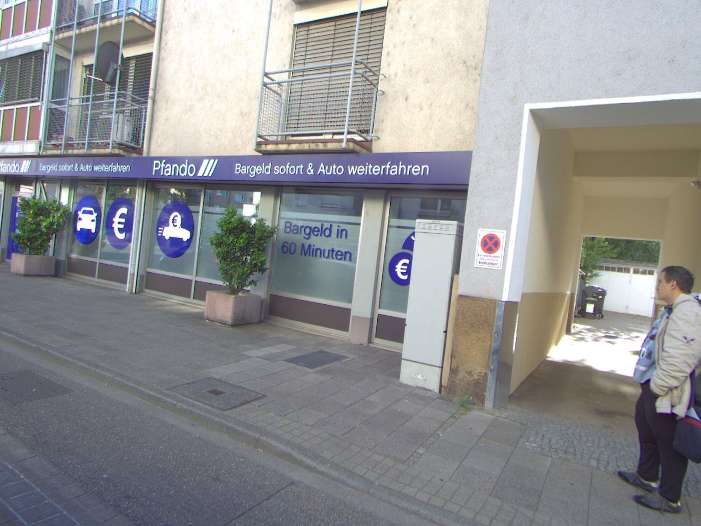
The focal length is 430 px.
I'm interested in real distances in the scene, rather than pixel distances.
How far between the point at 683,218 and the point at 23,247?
15567mm

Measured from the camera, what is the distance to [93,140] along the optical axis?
11062 millimetres

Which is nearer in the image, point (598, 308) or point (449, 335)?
point (449, 335)

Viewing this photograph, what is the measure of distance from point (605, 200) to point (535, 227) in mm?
9469

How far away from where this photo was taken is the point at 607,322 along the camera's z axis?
1842 centimetres

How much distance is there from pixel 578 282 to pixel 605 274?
50.0 ft

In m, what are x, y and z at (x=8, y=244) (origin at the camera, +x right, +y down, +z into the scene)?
(-10.05, -0.51, 13.41)

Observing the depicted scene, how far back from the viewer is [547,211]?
625 cm

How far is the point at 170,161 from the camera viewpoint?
882 centimetres

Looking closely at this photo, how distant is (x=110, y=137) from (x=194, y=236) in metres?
3.05

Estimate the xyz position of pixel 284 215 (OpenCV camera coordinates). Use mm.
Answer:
(-1218, -844, 8177)

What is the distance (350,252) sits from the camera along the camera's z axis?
284 inches

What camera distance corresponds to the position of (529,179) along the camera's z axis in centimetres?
455

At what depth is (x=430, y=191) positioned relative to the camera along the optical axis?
6.24 m

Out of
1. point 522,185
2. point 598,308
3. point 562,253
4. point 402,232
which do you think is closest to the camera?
point 522,185

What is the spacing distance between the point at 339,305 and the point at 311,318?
0.61 metres

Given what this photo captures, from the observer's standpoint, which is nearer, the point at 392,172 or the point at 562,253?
the point at 392,172

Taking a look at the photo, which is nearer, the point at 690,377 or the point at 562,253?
the point at 690,377

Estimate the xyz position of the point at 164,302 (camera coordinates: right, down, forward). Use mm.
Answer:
(-3886, 804, 9323)

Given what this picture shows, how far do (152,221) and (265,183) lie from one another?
353cm

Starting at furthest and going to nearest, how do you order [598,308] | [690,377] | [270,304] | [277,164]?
[598,308] > [270,304] > [277,164] > [690,377]

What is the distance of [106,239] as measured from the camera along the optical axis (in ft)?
35.2

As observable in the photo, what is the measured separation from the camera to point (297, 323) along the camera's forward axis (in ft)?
25.2
